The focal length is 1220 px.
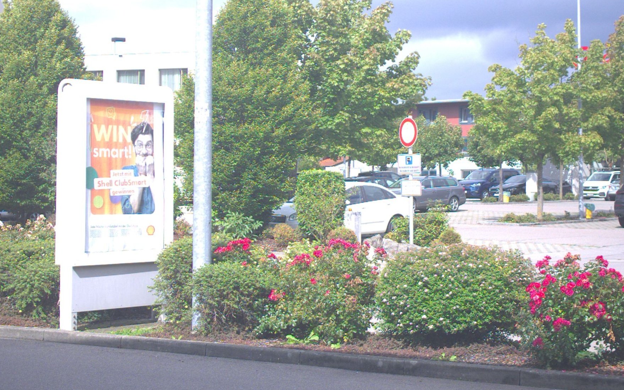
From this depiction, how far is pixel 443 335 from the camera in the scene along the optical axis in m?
10.3

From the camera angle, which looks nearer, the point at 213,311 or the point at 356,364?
the point at 356,364

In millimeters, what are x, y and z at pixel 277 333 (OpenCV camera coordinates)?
(-338, 1353, 11993)

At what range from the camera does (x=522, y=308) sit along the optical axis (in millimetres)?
10336

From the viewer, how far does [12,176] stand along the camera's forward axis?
32107 millimetres

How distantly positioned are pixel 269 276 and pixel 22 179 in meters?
21.5

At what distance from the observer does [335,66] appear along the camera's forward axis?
2929 centimetres

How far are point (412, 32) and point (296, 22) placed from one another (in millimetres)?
4930

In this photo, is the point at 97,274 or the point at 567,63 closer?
the point at 97,274

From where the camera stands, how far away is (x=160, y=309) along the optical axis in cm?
1476

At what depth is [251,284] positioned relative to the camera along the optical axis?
11.5 metres

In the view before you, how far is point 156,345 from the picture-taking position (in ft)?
37.0

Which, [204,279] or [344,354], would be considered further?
[204,279]

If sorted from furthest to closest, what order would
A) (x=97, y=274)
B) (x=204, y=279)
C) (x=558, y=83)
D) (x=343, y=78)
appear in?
(x=558, y=83)
(x=343, y=78)
(x=97, y=274)
(x=204, y=279)

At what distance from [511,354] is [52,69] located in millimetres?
24468

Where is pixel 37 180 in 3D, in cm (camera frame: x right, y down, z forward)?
(-723, -38, 3196)

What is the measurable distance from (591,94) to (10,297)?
2879 cm

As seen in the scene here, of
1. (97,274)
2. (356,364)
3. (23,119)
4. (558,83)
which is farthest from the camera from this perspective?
(558,83)

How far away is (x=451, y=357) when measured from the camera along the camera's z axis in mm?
10065

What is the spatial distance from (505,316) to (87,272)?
4913 millimetres

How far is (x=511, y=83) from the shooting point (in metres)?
40.3

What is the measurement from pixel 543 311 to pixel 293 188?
17.6 meters

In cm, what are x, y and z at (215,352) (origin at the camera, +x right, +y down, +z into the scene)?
(-86, 140, 1088)
